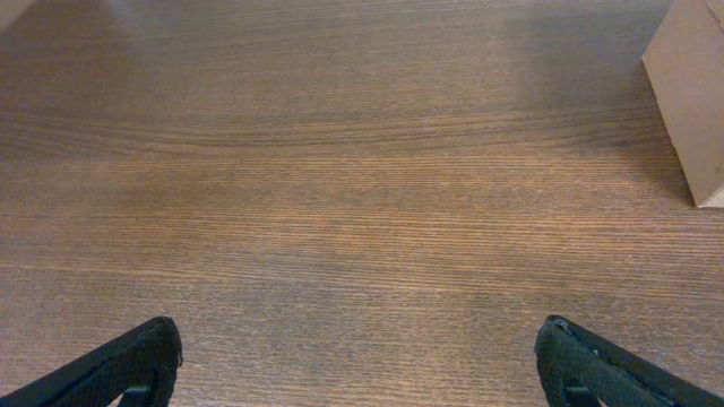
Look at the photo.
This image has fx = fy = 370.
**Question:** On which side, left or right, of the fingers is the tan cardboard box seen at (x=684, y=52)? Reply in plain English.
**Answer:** Horizontally, the tan cardboard box seen at (x=684, y=52) is offset from the gripper to the right.

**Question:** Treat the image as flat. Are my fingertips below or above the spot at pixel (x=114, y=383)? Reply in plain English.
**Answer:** The fingertips appear above the spot at pixel (x=114, y=383) in the image.

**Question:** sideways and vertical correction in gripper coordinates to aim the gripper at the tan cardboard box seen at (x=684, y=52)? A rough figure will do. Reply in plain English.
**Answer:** To center the tan cardboard box seen at (x=684, y=52) on the tool axis, the gripper moves 19 centimetres to the right and 6 centimetres up.

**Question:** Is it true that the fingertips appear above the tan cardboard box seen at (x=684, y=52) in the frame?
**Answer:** No.

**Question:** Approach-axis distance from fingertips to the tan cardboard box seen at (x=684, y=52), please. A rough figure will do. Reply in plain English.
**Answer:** Moving straight along its axis, the tool tip reaches the level of the tan cardboard box seen at (x=684, y=52) after 17 centimetres.

